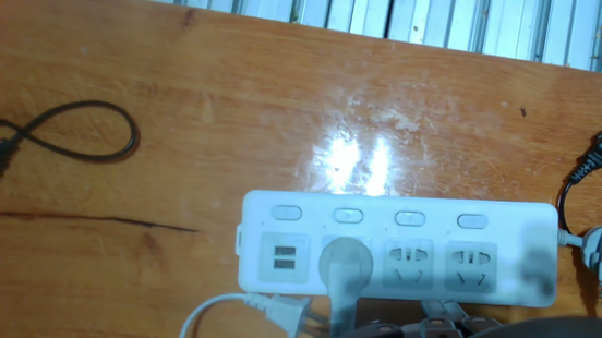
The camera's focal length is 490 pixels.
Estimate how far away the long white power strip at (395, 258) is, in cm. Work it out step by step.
Actual span ≈ 6.8 cm
Edges: (394, 298), (399, 198)
Apparent span = √((399 - 394)² + (298 - 198)²) = 100 px
Depth = focal length × actual span / apparent span = 490 × 6.8 / 100 = 33.3 cm
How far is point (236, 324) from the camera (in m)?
0.36
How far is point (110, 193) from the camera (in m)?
0.37
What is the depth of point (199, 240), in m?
0.37
